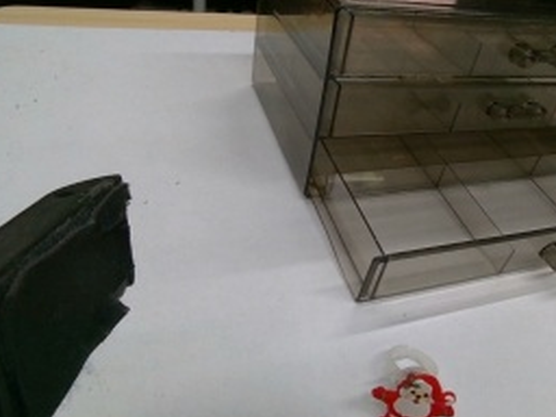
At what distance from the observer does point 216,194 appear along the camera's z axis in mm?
254

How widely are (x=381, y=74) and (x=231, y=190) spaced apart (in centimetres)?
9.9

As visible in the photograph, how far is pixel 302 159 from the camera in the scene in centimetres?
25.1

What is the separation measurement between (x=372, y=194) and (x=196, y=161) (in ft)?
0.333

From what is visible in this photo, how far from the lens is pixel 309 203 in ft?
0.837

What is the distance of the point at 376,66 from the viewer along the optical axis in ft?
0.699

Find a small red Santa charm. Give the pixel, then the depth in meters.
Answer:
(415, 402), 0.159 meters

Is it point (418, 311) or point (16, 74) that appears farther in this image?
point (16, 74)

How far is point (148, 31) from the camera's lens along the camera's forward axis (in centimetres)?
39.8

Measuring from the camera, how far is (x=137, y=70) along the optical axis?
13.65 inches

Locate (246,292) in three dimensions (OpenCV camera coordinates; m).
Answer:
(-0.013, 0.036, 0.208)

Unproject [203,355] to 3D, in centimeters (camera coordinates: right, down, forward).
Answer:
(-2.8, 5.5, 18.4)

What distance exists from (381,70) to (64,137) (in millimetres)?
181

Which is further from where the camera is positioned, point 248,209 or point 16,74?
point 16,74

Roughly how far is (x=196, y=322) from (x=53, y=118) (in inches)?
6.69

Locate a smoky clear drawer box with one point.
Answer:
(455,92)

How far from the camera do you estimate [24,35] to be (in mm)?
366

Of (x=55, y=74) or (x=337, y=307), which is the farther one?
(x=55, y=74)

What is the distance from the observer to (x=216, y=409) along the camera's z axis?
0.555 feet
